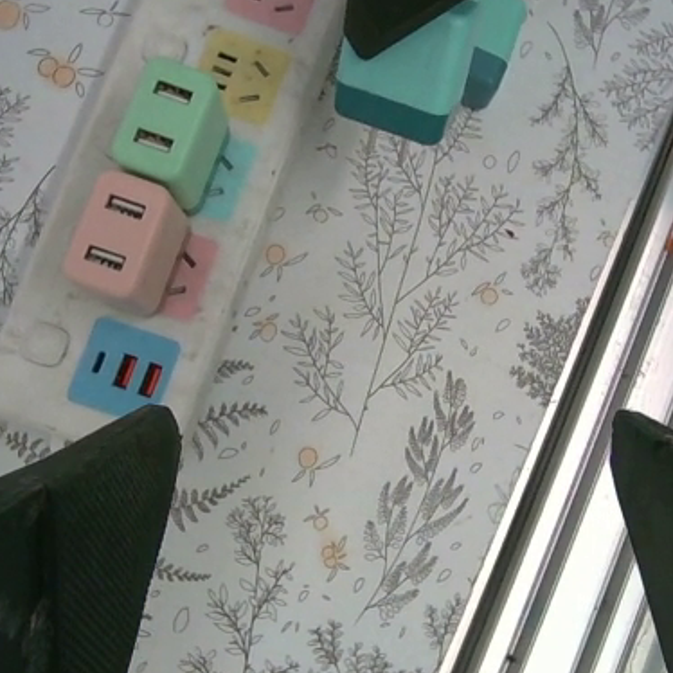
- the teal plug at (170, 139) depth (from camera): 23.4cm
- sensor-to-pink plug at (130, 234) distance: 22.7cm
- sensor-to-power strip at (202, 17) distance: 28.5cm
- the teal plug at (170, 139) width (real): 3.6cm
